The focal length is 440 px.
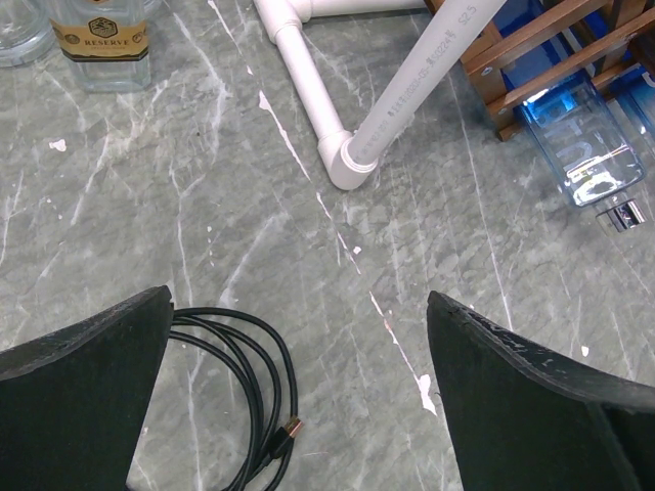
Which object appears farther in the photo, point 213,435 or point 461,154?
point 461,154

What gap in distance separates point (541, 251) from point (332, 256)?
223mm

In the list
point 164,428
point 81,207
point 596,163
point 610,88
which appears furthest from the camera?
point 610,88

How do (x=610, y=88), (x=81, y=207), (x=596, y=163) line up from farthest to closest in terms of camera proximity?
(x=610, y=88), (x=596, y=163), (x=81, y=207)

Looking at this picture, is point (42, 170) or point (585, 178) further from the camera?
point (585, 178)

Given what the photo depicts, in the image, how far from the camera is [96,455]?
3.86 inches

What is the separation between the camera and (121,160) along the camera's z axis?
35.8 centimetres

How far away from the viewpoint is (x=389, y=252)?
40.1 centimetres

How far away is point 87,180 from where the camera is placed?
0.345 m

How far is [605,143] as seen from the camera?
1.262 ft

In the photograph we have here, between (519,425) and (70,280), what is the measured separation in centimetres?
32.6

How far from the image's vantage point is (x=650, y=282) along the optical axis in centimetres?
47.9

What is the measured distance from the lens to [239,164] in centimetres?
38.7

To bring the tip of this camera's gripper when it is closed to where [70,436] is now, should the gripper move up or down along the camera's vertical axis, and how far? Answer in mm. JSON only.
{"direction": "down", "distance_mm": 20}

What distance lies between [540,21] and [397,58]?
0.746 ft

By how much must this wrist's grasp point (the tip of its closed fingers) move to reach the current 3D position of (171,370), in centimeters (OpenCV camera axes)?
(-10.4, 7.3, 16.9)

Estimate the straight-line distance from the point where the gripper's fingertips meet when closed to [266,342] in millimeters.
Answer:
207

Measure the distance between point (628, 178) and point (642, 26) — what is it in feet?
0.390

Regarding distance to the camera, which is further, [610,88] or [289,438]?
[610,88]

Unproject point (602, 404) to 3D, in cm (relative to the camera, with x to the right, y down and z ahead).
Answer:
(3.8, 2.2, 6.1)

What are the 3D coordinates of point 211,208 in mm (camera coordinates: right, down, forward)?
(-97, -31, 367)

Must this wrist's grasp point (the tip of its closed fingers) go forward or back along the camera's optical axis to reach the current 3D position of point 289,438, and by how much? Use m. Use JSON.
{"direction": "forward", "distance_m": 0.169}

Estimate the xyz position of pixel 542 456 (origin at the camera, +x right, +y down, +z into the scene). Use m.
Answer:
(0.036, 0.036, 0.075)

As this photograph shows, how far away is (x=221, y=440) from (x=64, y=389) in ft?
0.838

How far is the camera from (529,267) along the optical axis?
0.440 m

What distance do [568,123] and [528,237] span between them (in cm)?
11.5

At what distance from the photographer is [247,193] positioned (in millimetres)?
380
